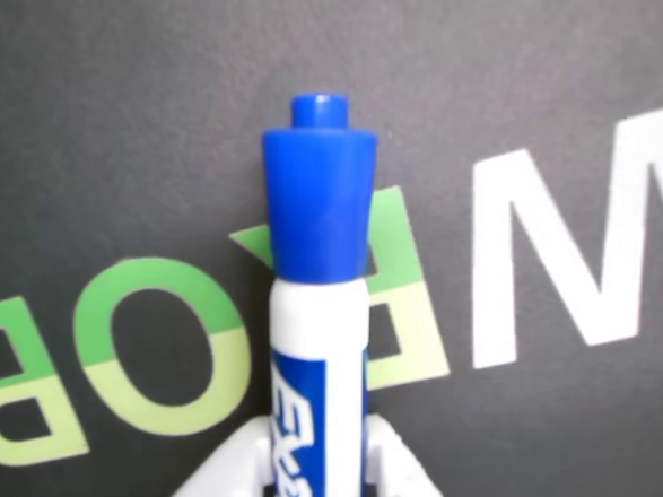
The camera is separated from the point at x=436, y=31 by 6.5 cm.
From the lens, the point at x=87, y=85 is about 7.3 cm away.
In this image, the depth of the point at x=246, y=67 is roughly 6.9 cm.
The z-distance from the camera to the point at x=547, y=177 is 6.8 cm.
The point at x=24, y=93 appears at a camera distance of 7.4 cm.
